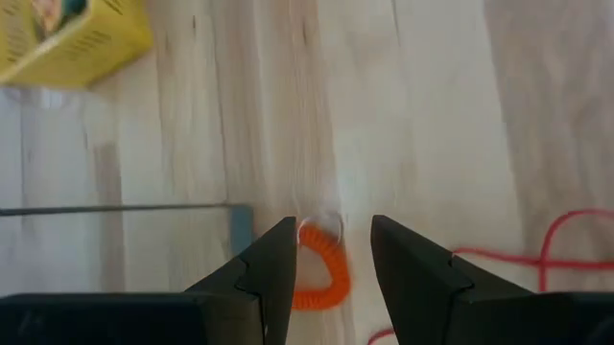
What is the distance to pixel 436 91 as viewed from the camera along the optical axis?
16.4 centimetres

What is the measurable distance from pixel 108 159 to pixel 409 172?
232 millimetres

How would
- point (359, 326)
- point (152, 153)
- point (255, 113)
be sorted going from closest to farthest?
point (359, 326) < point (255, 113) < point (152, 153)

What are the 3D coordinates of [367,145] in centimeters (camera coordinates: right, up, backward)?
(3.3, 1.7, -17.5)

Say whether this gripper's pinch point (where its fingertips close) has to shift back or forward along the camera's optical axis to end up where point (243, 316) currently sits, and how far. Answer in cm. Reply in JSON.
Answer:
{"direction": "back", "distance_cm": 6.3}

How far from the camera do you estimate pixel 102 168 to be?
252 mm

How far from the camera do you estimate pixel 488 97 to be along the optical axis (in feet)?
0.507

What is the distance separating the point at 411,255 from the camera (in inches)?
2.95

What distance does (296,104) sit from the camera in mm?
193

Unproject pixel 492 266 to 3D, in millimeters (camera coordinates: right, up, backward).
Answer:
(89, -44, -150)

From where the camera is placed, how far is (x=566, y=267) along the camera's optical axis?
139mm

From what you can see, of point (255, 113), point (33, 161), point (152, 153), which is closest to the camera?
point (255, 113)

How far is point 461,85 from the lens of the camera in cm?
15.9

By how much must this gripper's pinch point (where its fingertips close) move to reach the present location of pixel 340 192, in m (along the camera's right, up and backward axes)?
(0.008, 0.009, -0.070)

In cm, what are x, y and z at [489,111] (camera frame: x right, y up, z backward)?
(9.0, 3.2, -15.4)

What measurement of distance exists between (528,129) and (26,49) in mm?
347

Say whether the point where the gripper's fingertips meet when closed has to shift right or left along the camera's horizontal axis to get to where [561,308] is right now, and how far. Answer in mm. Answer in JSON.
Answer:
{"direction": "right", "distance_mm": 20}

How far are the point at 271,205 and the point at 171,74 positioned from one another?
129 mm

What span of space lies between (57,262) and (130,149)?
0.413 feet

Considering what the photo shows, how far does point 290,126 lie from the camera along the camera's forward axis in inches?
7.61

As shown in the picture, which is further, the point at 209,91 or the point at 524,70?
the point at 209,91

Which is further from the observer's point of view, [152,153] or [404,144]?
[152,153]

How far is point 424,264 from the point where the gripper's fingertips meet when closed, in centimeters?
4.3

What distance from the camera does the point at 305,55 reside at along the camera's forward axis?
0.632 ft

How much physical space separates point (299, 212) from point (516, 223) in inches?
4.43

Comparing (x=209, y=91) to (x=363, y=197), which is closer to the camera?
(x=363, y=197)

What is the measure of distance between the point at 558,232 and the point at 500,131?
0.174 ft
